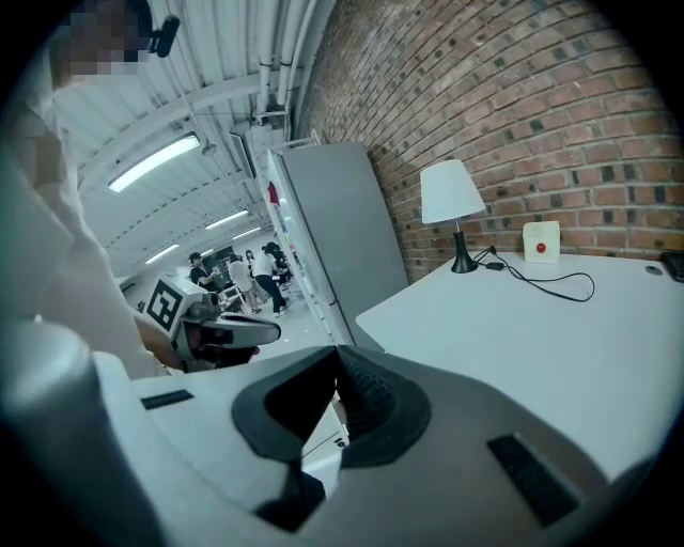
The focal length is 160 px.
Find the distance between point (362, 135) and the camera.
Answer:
It's roughly 0.824 meters from the lens.
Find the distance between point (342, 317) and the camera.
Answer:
It's roughly 0.874 meters from the lens.
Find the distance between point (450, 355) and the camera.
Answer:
It's roughly 0.238 meters from the lens.
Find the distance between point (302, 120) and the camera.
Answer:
It's roughly 1.373 meters from the lens.
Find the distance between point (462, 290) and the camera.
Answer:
It's roughly 0.397 meters from the lens.
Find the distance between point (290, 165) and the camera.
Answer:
It's roughly 0.723 meters from the lens.
